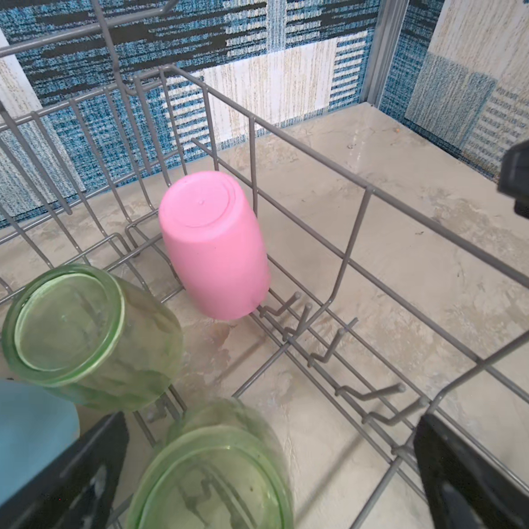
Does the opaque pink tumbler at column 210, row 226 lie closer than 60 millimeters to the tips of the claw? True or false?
False
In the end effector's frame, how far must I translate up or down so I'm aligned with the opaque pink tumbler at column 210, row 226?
20 millimeters up
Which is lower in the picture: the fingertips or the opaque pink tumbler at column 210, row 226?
The fingertips
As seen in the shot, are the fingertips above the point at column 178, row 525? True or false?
True
